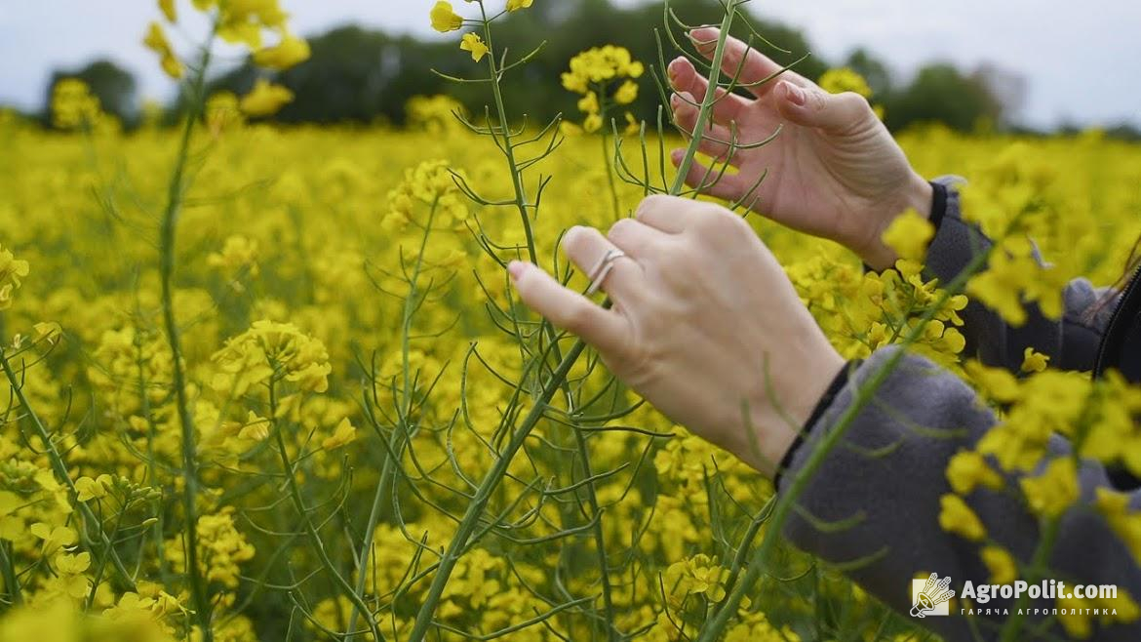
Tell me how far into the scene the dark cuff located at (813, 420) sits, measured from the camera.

0.648 m or so.

